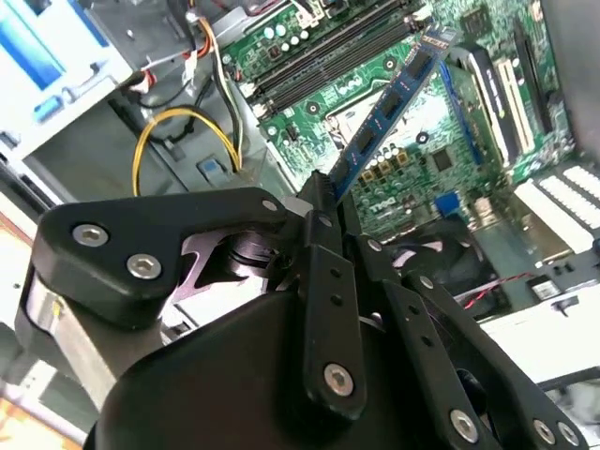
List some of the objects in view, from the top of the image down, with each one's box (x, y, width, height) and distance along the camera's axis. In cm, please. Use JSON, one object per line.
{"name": "green computer motherboard", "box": [224, 0, 351, 240], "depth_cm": 31.9}
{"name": "yellow cable", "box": [132, 108, 108, 88], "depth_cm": 29.6}
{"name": "black cooling fan", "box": [386, 217, 111, 78], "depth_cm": 30.4}

